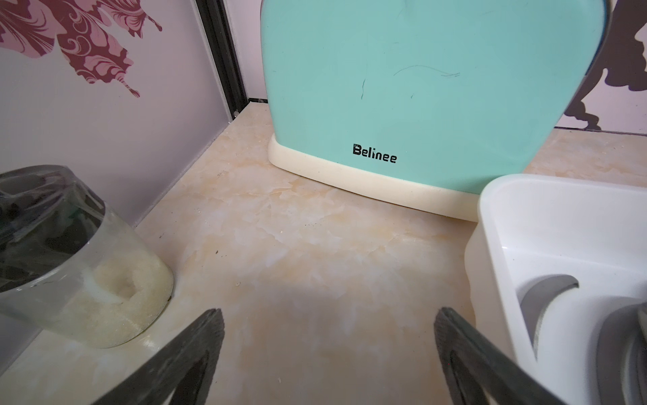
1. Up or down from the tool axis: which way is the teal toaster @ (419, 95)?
Up.
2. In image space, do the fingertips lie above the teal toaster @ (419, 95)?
No.
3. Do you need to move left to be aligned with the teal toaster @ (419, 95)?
No.
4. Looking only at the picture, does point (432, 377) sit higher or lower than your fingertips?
Lower.
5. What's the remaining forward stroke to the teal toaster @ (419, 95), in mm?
About 119 millimeters.
